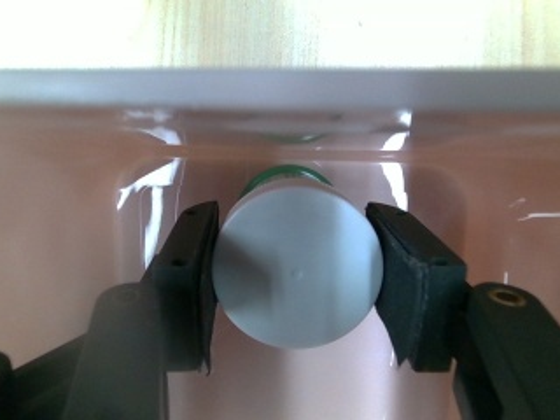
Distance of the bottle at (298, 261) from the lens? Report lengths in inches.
~3.4 inches.
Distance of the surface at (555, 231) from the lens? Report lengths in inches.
~5.9 inches.
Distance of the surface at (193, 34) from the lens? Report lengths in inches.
~5.9 inches.
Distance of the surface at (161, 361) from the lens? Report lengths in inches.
~2.1 inches.
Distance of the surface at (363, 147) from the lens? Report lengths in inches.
~5.8 inches.
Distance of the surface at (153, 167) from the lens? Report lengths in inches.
~6.2 inches.
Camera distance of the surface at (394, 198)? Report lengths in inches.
~6.0 inches.
